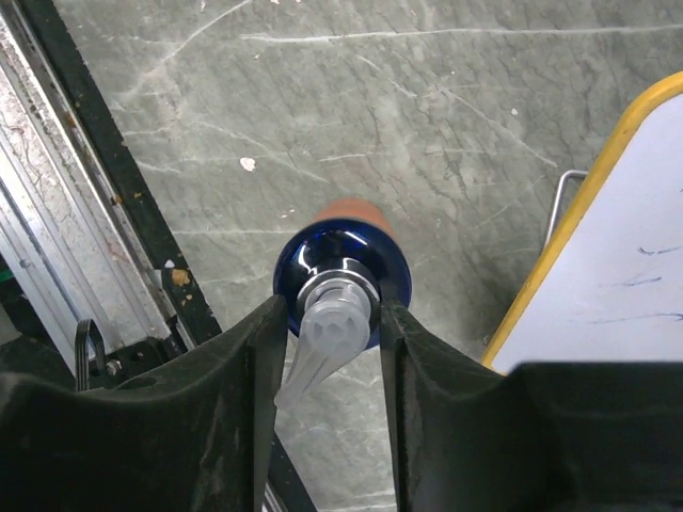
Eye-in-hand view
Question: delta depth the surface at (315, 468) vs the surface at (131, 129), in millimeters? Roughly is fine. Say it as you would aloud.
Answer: fifty-four millimetres

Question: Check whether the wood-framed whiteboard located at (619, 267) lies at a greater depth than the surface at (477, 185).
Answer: no

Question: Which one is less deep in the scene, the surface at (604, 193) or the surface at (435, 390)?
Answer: the surface at (435, 390)

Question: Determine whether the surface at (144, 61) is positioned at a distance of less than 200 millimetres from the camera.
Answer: no

